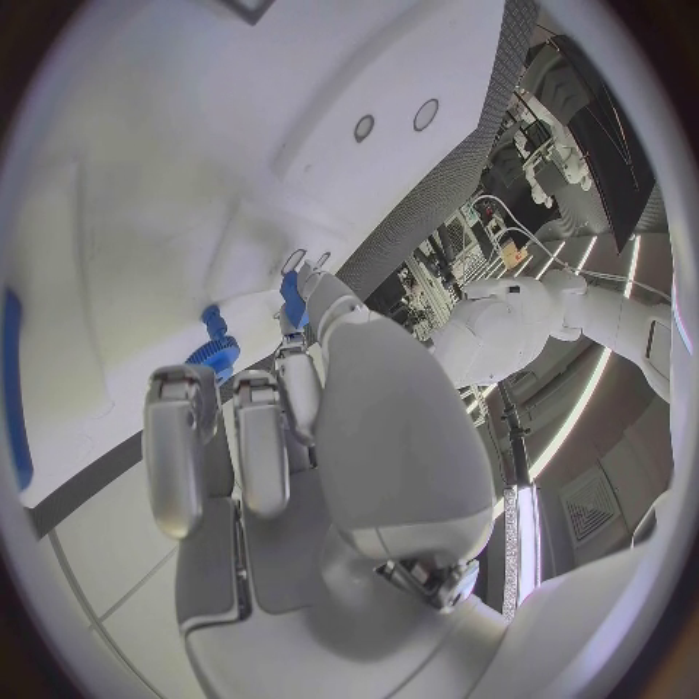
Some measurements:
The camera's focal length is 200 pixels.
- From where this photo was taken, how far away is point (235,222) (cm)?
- The camera is 7.8 centimeters from point (235,222).
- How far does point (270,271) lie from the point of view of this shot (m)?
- About 0.131 meters from the camera.
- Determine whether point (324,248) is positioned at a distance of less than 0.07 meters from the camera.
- no
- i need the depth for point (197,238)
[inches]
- Maybe 2.7 inches.
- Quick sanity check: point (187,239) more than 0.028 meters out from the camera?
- yes
